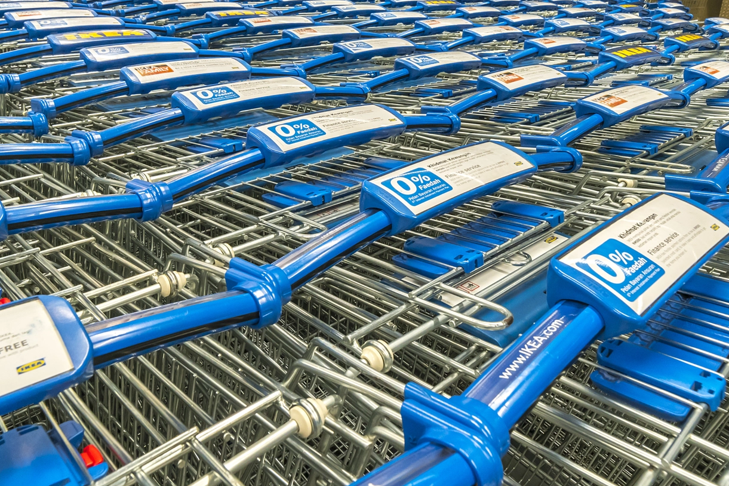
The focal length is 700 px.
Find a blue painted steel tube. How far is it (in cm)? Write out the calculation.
Pixel: (168, 325)
Opposite edges: (91, 345), (257, 303)
Span in pixels = sqrt((257 - 91)^2 + (345 - 303)^2) = 171 px
Real span: about 12.0 cm
Distance from the camera = focal length * real span / span in pixels = 700 * 12.0 / 171 = 49.1 cm
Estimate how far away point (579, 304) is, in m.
0.524
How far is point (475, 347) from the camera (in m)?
0.571
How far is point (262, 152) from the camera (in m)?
0.665
